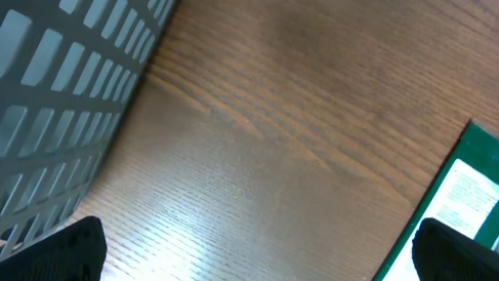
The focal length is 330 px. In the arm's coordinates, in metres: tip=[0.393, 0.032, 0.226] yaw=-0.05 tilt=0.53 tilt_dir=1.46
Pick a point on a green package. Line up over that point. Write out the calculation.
Green package: pixel (498, 195)
Where the gripper would land: (246, 170)
Gap right in the image ≈ 0.244 m
Gap up in the image ≈ -0.022 m
Image right, in the arm's axes = (cos(yaw), sin(yaw)) = (cos(-0.05), sin(-0.05)) = (0.999, -0.050)
Image up, in the arm's axes = (-sin(yaw), cos(yaw)) = (0.050, 0.999)
Move = gap right × image right + gap up × image up = 0.244 × (0.999, -0.050) + (-0.022) × (0.050, 0.999) = (0.243, -0.034) m
Goal = tip + move = (0.393, 0.032) + (0.243, -0.034) = (0.636, -0.002) m
Length of the move = √(0.243² + (-0.034)²) = 0.245 m
Lined up already (within 0.02 m)? 0.245 ≥ 0.02, so no
